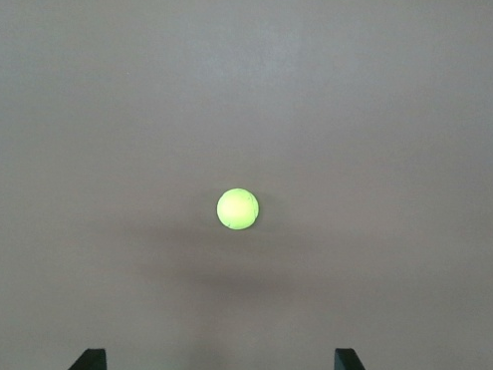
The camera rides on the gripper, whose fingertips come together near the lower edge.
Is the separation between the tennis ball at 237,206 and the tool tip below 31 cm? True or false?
False.
